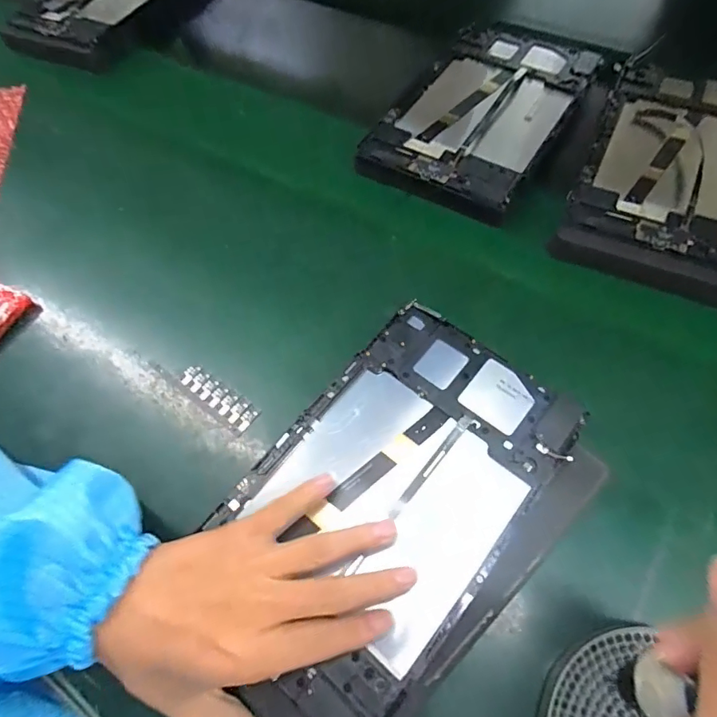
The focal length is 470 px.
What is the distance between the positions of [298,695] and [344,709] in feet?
0.08

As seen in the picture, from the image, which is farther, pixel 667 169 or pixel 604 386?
pixel 667 169

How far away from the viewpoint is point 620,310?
0.35 meters

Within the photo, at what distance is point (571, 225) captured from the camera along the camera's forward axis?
1.226 ft

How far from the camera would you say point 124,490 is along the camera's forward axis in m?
0.26

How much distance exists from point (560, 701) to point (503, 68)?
0.52 m

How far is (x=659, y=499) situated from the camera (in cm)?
29.6

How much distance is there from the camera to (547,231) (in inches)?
14.89

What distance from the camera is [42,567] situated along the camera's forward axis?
220 mm

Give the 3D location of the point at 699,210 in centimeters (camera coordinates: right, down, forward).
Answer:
(26.7, -11.5, 36.2)

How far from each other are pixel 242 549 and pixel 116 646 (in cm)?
6.9

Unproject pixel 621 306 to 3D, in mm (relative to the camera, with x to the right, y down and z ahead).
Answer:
(203, -40, 356)

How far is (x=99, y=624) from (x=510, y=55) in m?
0.57

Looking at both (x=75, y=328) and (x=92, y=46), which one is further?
(x=75, y=328)

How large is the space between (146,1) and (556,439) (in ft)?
2.29

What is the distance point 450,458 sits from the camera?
23.02 inches

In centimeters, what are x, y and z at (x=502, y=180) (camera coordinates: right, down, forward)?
(12.2, -15.0, 39.4)

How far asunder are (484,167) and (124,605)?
0.40 meters

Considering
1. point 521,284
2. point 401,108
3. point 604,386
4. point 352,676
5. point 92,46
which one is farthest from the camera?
point 92,46

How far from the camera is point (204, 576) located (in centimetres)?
23.7

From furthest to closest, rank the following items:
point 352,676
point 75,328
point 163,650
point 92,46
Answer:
point 75,328, point 92,46, point 352,676, point 163,650

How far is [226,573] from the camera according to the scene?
239 mm

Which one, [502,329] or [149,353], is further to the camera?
[149,353]
